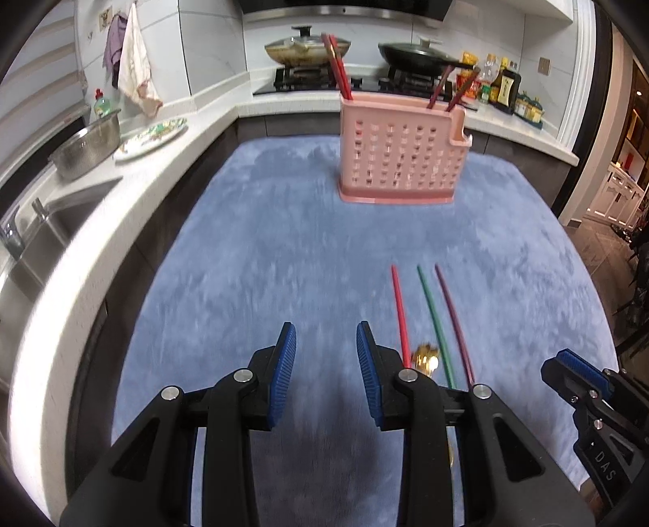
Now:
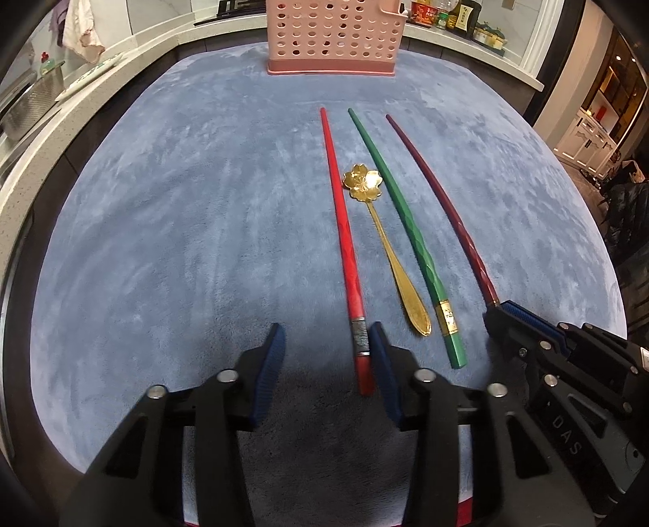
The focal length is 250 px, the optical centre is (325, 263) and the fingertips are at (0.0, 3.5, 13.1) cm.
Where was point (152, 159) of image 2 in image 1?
[242, 297]
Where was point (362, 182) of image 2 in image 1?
[426, 362]
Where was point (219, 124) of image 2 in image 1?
[305, 272]
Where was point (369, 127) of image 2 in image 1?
[433, 289]
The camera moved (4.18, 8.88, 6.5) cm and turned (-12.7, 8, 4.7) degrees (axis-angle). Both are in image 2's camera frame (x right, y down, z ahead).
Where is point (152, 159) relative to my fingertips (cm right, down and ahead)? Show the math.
Same point in image 1: (242, 297)
Lens distortion: too large to triangulate
Estimated depth ≈ 17.8 cm
Right of the camera ≈ -16.2 cm
Down from the camera ≈ -9.8 cm
From the fingertips = (right, down, depth) - fingertips = (-16.2, -9.8, 17.8) - (0.0, 3.5, 13.1) = (-16.2, -13.3, 4.7) cm
Would the fingertips close on that exact spot? no
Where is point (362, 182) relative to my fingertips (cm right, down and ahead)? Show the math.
Same point in image 1: (426, 362)
Lens distortion: too large to triangulate
Estimated depth ≈ 15.8 cm
Right of the camera ≈ 2.5 cm
Down from the camera ≈ -5.4 cm
From the fingertips = (right, down, depth) - fingertips = (2.5, -5.4, 15.8) - (0.0, 3.5, 13.1) = (2.5, -8.9, 2.7) cm
Would the fingertips close on that exact spot? no
